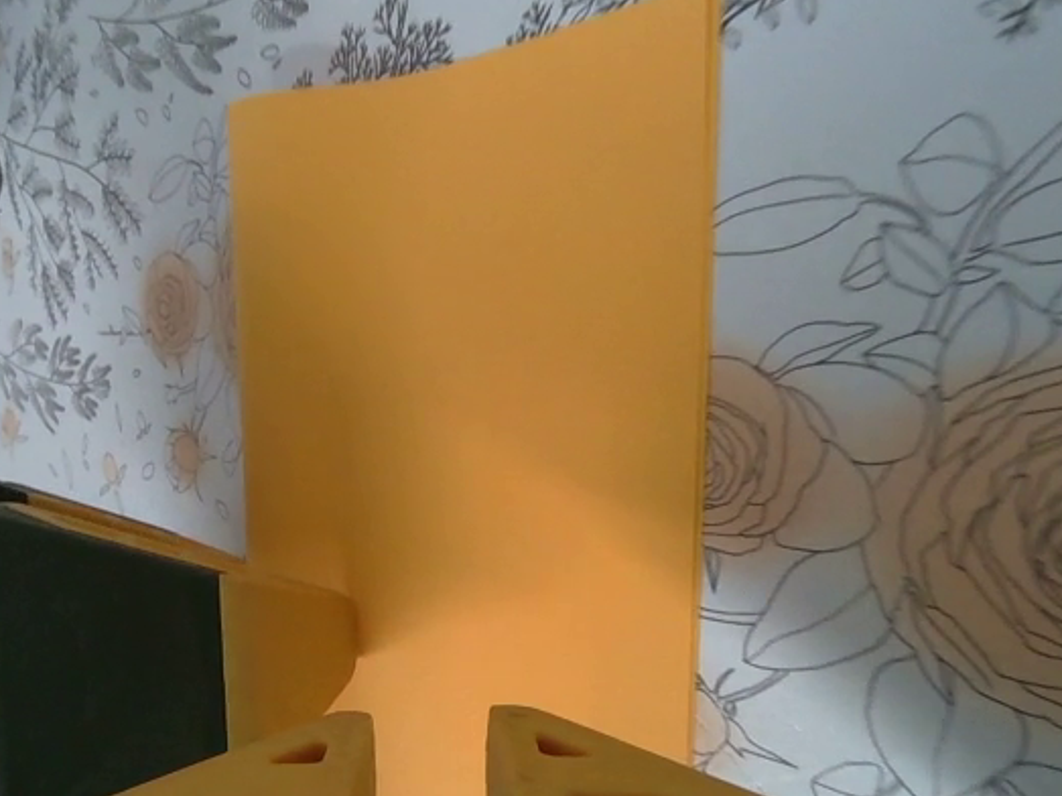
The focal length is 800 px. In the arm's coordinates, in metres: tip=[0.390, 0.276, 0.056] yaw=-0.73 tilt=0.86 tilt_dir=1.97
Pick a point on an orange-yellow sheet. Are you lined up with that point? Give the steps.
Orange-yellow sheet: pixel (476, 240)
Where the gripper would land if lowered straight down: (619, 660)
Error right in the image: about -0.027 m
Error up in the image: about 0.065 m
Image right, in the arm's axes = (cos(yaw), sin(yaw)) = (cos(-0.73), sin(-0.73)) = (0.745, -0.667)
Image up, in the arm's axes = (-sin(yaw), cos(yaw)) = (0.667, 0.745)
Move = error right * image right + error up * image up = -0.027 * (0.745, -0.667) + 0.065 * (0.667, 0.745) = (0.023, 0.066) m
Goal = tip + move = (0.390, 0.276) + (0.023, 0.066) = (0.413, 0.342) m
Distance to move = sqrt(0.023^2 + 0.066^2) = 0.070 m
Lined up (within 0.02 m)? 0.070 >= 0.02, so no
